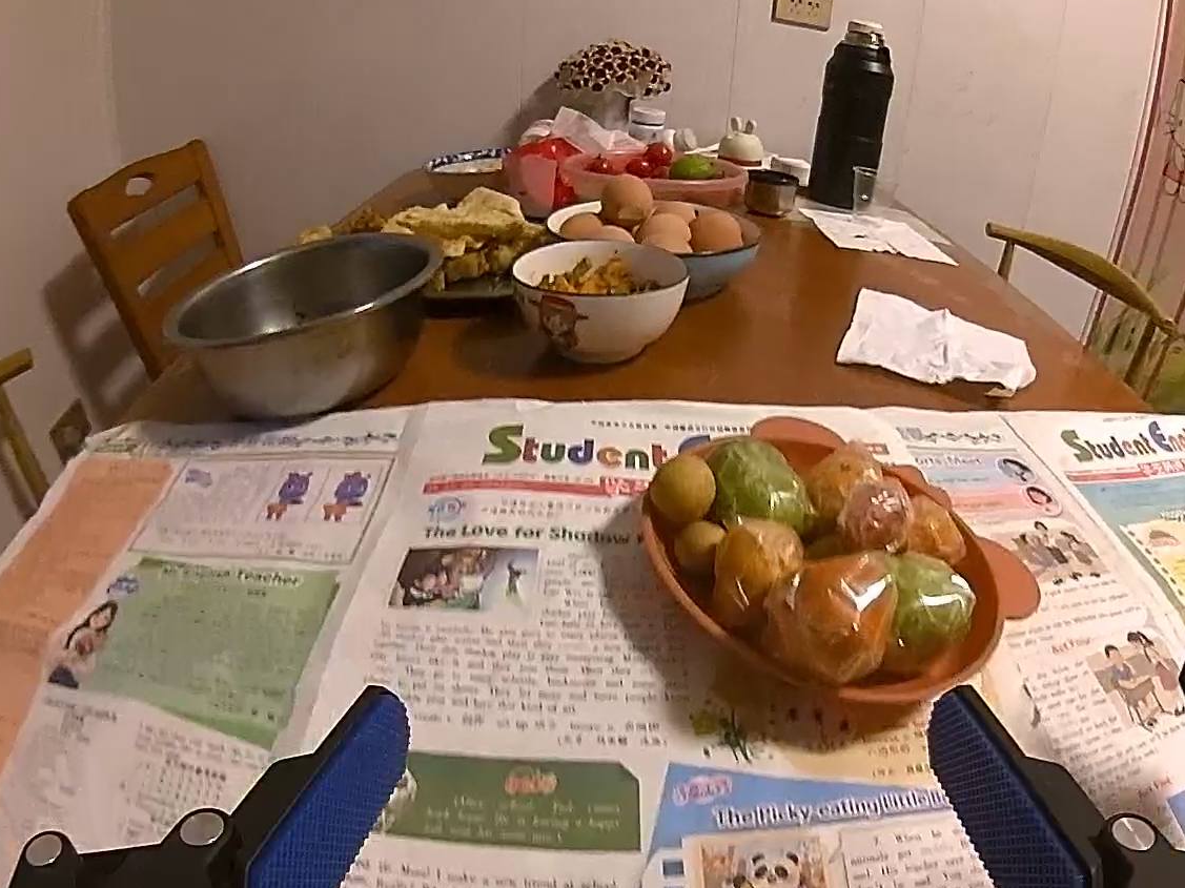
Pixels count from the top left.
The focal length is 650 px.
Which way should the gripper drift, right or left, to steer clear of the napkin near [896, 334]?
left
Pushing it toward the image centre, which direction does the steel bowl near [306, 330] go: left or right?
right
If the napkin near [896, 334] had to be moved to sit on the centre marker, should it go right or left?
left
